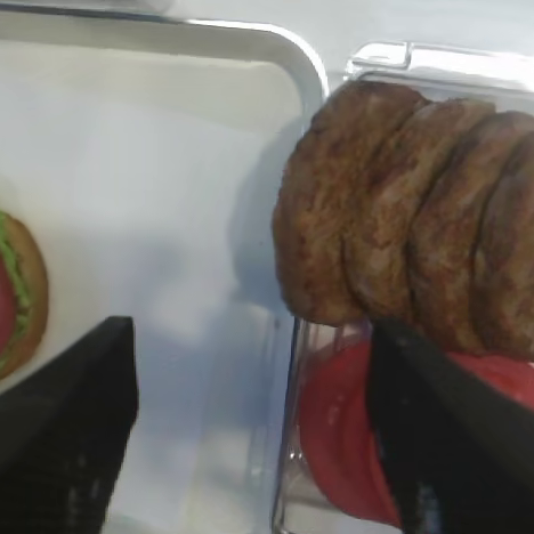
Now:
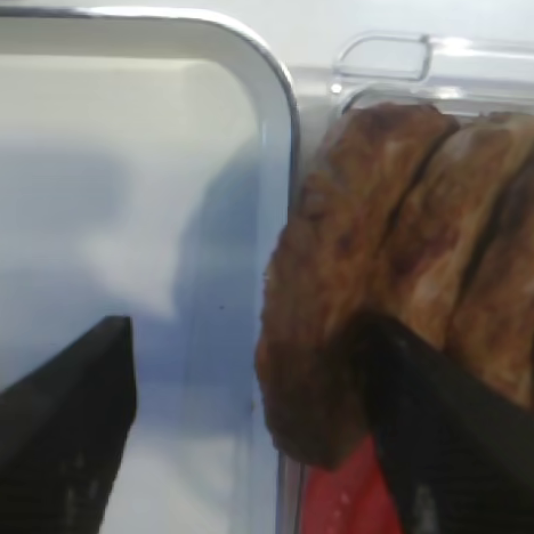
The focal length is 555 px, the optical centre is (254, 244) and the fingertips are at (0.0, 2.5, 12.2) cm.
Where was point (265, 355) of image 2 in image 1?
[279, 216]
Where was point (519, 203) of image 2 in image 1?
[464, 150]
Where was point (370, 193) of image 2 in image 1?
[353, 121]
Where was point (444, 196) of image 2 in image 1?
[410, 139]
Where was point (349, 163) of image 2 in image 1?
[343, 102]
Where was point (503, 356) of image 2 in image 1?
[442, 249]
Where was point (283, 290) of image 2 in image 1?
[293, 175]
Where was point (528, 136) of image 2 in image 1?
[479, 111]
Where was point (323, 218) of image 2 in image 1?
[322, 132]
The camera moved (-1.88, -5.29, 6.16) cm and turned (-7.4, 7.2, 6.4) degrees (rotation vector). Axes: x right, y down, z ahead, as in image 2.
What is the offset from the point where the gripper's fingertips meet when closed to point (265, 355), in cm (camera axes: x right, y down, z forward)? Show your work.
Match in image 1: (279, 216)
Lens distortion: small
Corrected for the turn = (279, 216) rotated by (7.4, -7.2, -6.4) degrees = (202, 144)
Disparity in y = 144 - 355 = -211 px
Pixels from centre = 144 - 244 = -100 px
Depth = (focal length * move down - pixels from centre * move ahead) / disparity = (555 * (-5.29) - (-100) * 6.16) / (-211) = (-2935.95 - (-616)) / (-211) = -2319.95 / (-211) = 11.0 cm
Right of the camera = (x - centre x) * depth / focal length = (265 - 254) * 11.0 / 555 = 0.2 cm
Down from the camera = (y - centre y) * depth / focal length = (355 - 244) * 11.0 / 555 = 2.2 cm
Offset = (right, down, depth) - fingertips = (0.2, 2.2, 11.0) - (0.0, 2.5, 12.2) = (0.2, -0.3, -1.2) cm
Between the fingers? yes
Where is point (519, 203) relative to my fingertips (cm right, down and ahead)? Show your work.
Match in image 1: (464, 150)
Lens distortion: small
Corrected for the turn = (464, 150) rotated by (7.4, -7.2, -6.4) degrees = (378, 60)
Disparity in y = 60 - 203 = -143 px
Pixels from centre = 60 - 244 = -184 px
Depth = (focal length * move down - pixels from centre * move ahead) / disparity = (555 * (-5.29) - (-184) * 6.16) / (-143) = (-2935.95 - (-1133.44)) / (-143) = -1802.51 / (-143) = 12.6 cm
Right of the camera = (x - centre x) * depth / focal length = (519 - 254) * 12.6 / 555 = 6.0 cm
Down from the camera = (y - centre y) * depth / focal length = (203 - 244) * 12.6 / 555 = -0.9 cm
Offset = (right, down, depth) - fingertips = (6.0, -0.9, 12.6) - (0.0, 2.5, 12.2) = (6.0, -3.4, 0.4) cm
Between the fingers? no
